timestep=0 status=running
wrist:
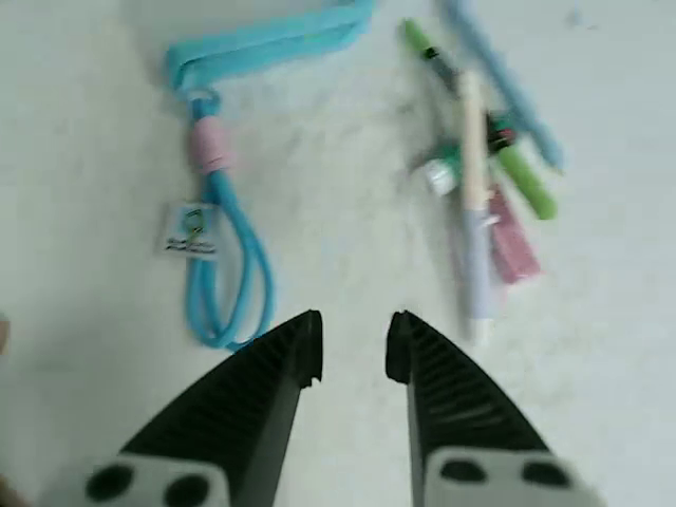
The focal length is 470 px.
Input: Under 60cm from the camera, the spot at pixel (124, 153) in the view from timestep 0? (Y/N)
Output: Y
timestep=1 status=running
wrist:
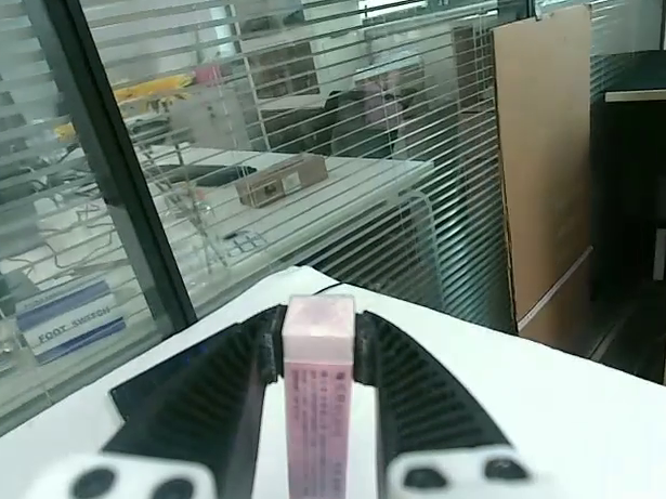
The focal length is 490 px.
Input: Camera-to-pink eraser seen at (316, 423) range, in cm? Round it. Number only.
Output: 14
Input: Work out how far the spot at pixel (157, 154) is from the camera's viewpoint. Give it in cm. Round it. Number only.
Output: 66
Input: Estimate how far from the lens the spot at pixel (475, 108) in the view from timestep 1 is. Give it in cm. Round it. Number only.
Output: 111
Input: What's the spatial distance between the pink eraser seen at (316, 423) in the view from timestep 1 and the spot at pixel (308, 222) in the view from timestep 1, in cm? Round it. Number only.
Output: 73
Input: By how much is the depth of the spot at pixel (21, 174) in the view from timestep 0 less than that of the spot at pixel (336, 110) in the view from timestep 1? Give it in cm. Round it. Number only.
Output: 62
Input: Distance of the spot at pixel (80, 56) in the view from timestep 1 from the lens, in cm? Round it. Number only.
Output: 58
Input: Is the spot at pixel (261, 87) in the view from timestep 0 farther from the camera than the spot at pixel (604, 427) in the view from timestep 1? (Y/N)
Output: N
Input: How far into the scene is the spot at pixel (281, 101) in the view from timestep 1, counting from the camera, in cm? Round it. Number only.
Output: 78
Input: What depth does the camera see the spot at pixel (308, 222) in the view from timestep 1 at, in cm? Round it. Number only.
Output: 86
